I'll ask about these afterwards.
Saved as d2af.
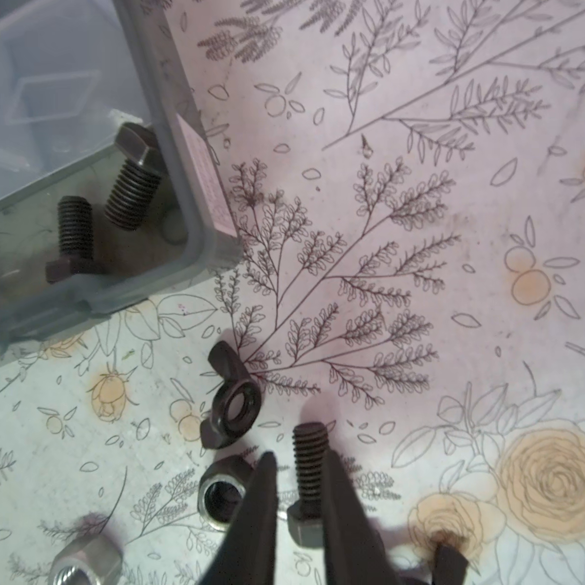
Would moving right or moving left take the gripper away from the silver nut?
right
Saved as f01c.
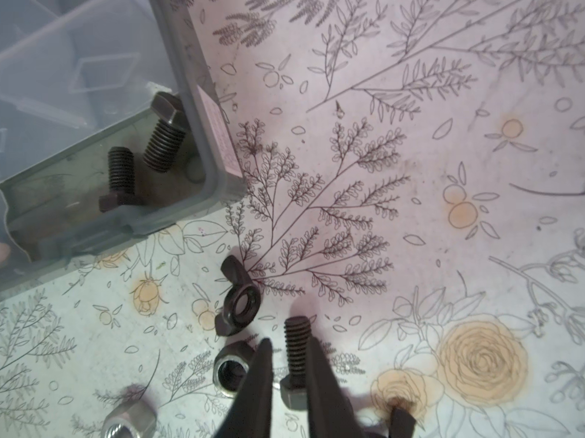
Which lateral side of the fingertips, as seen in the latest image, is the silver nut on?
left
